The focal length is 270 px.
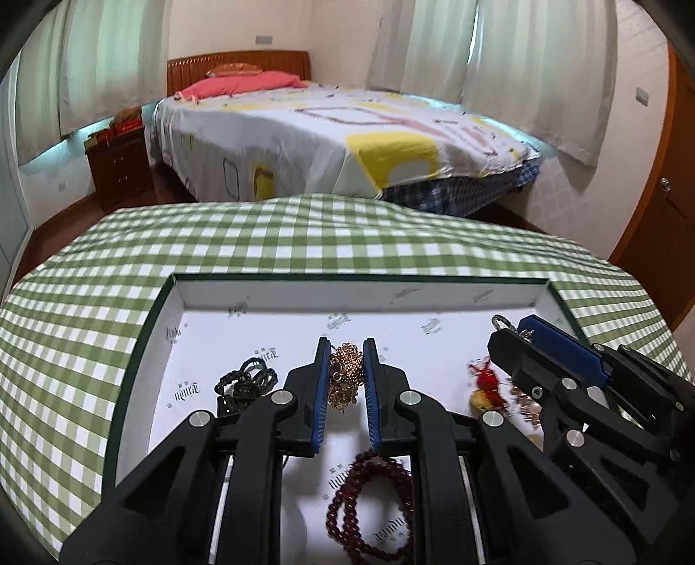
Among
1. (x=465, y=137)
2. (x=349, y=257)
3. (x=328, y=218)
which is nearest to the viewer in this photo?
(x=349, y=257)

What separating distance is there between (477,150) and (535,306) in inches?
25.63

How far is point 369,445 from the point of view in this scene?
0.429ft

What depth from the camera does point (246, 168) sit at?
536mm

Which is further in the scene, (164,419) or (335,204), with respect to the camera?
(335,204)

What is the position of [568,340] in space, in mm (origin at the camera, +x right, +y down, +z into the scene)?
(107, 29, 94)

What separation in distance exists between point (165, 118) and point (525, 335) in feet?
5.931

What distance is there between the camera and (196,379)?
5.75 inches

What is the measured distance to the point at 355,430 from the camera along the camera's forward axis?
13.7 cm

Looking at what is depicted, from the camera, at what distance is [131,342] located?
15.5 cm

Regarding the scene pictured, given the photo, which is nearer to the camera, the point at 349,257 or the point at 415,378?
the point at 415,378

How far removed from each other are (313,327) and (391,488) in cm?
12.0

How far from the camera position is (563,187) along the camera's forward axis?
3.592 feet

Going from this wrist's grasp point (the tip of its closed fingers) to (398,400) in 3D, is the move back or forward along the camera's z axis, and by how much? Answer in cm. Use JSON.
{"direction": "back", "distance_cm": 5.4}

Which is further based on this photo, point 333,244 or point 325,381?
point 333,244

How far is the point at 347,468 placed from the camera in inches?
4.70

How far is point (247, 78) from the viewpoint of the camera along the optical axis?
4.533ft

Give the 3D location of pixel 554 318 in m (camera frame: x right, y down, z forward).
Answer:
(0.193, 0.035, 0.193)

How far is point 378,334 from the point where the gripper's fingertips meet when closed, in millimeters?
62

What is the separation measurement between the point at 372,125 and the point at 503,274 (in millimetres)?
370

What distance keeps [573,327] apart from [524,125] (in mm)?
1453

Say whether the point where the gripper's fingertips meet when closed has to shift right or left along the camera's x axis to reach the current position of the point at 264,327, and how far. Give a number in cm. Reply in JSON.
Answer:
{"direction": "left", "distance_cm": 5.9}

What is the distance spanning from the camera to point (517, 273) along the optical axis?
0.844 feet

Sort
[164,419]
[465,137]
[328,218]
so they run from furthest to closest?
[465,137] → [328,218] → [164,419]

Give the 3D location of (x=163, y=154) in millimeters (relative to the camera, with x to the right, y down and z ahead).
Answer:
(-1141, -784, 1238)

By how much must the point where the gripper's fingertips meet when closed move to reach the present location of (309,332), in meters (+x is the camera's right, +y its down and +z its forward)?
(-0.026, 0.001, 0.054)

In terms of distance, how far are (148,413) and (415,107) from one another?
4.469 feet
